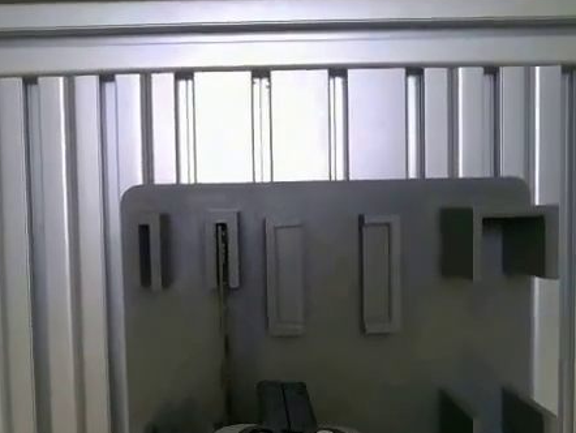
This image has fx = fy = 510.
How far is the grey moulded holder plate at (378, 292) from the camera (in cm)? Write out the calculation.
Real size ≈ 20.7 cm
Opposite edges: (127, 328), (531, 328)
Apparent size = 531 − 127 = 404 px
Depth = focal length × real size ÷ apparent size = 510 × 20.7 ÷ 404 = 26.1 cm
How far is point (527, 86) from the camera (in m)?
0.264
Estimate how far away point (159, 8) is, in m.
0.262
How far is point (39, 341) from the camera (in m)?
0.271
